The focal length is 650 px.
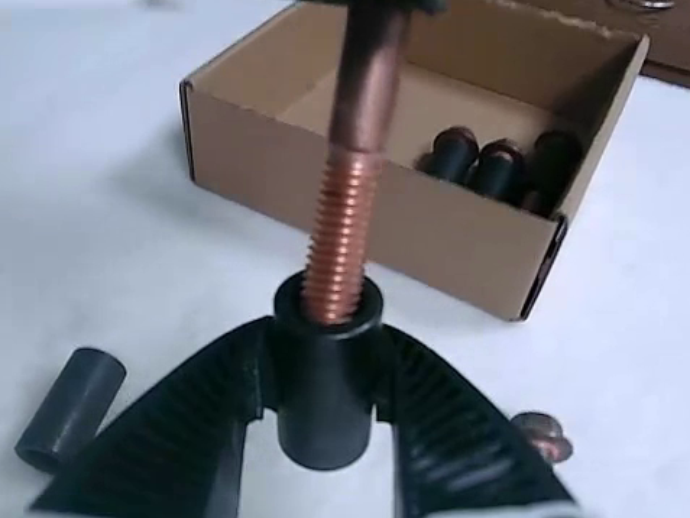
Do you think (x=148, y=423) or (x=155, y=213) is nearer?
(x=148, y=423)

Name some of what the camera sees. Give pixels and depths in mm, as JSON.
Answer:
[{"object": "sleeve", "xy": [323, 421], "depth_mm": 119}]

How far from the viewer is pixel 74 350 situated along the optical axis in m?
0.209

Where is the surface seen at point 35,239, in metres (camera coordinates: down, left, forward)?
(-0.008, 0.124, 0.263)

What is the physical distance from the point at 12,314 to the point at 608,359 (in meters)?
0.216

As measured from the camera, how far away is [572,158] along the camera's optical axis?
293mm

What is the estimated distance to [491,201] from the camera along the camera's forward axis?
0.707ft

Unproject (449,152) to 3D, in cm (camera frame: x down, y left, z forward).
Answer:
(-4.7, -4.6, 28.9)

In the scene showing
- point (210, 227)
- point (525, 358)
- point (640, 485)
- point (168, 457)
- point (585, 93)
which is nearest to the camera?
point (168, 457)

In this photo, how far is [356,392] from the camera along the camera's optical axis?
11.8 cm

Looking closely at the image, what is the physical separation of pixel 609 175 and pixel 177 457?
11.20 inches

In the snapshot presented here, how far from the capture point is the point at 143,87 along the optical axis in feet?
1.151

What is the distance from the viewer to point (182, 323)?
0.238 meters

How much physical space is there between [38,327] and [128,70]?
18.4 cm

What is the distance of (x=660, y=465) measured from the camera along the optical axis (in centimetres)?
21.0

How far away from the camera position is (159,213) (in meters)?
0.279

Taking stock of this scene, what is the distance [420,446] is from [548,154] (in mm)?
229

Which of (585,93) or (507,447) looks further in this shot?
(585,93)
